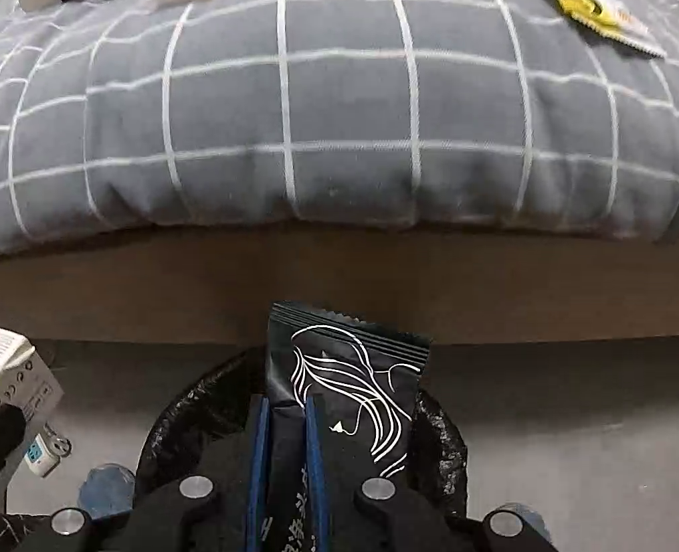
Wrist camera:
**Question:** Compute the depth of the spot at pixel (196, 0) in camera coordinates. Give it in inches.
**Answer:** 6.7 inches

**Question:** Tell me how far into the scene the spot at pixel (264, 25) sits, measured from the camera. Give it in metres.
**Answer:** 0.147 metres

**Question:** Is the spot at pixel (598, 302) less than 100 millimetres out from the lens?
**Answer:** no

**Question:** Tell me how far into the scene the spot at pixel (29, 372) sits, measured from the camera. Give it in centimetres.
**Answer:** 13.0 centimetres

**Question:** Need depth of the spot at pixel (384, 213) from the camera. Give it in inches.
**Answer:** 6.7 inches

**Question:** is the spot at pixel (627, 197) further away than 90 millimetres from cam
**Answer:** yes

